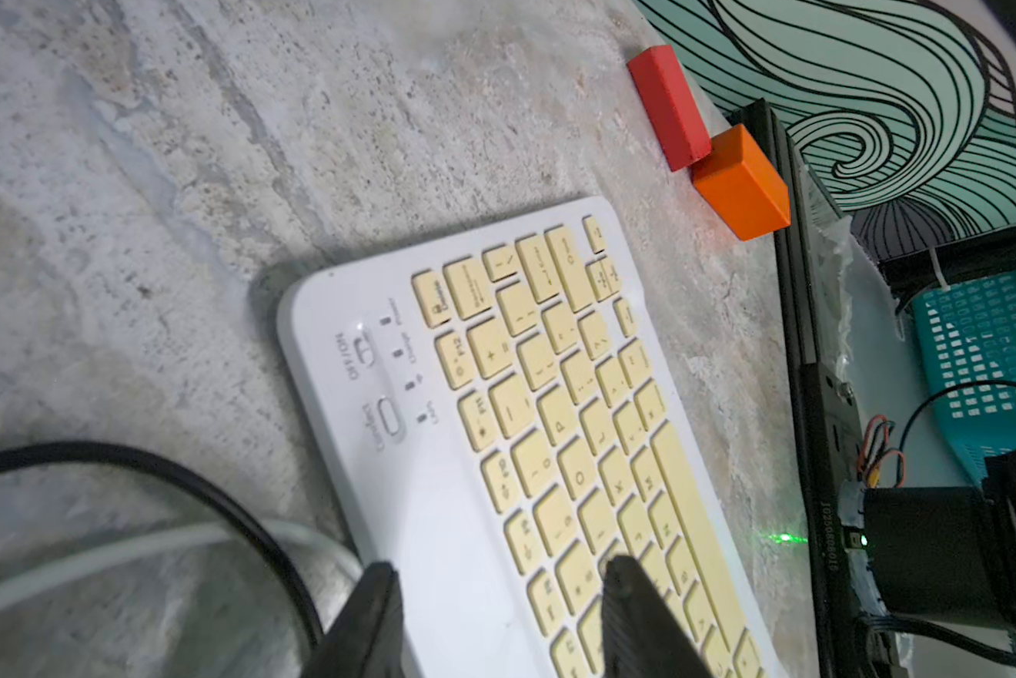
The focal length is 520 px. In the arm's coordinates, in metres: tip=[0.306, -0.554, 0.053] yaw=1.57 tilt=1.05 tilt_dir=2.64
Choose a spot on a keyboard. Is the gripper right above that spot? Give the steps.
Keyboard: at (417, 504)
Where the gripper would land: (410, 570)
Error right in the picture ≈ 0.001 m
Error up in the picture ≈ 0.013 m
Picture right, in the arm's axes = (cos(yaw), sin(yaw)) = (cos(1.57), sin(1.57)) = (0.001, 1.000)
Picture up, in the arm's axes = (-sin(yaw), cos(yaw)) = (-1.000, 0.001)
Move = error right × picture right + error up × picture up = 0.001 × (0.001, 1.000) + 0.013 × (-1.000, 0.001) = (-0.013, 0.001) m
Target = tip + move = (0.306, -0.554) + (-0.013, 0.001) = (0.293, -0.553) m
Length of the move = √((-0.013)² + 0.001²) = 0.013 m
Lined up (within 0.02 m)? 0.013 < 0.02, so yes
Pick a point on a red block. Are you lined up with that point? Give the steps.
Red block: at (667, 104)
Where the gripper would land: (410, 570)
Error right in the picture ≈ 0.136 m
Error up in the picture ≈ 0.194 m
Picture right, in the arm's axes = (cos(yaw), sin(yaw)) = (cos(1.57), sin(1.57)) = (0.001, 1.000)
Picture up, in the arm's axes = (-sin(yaw), cos(yaw)) = (-1.000, 0.001)
Move = error right × picture right + error up × picture up = 0.136 × (0.001, 1.000) + 0.194 × (-1.000, 0.001) = (-0.194, 0.136) m
Target = tip + move = (0.306, -0.554) + (-0.194, 0.136) = (0.112, -0.418) m
Length of the move = √((-0.194)² + 0.136²) = 0.237 m
Lined up (within 0.02 m)? 0.237 ≥ 0.02, so no
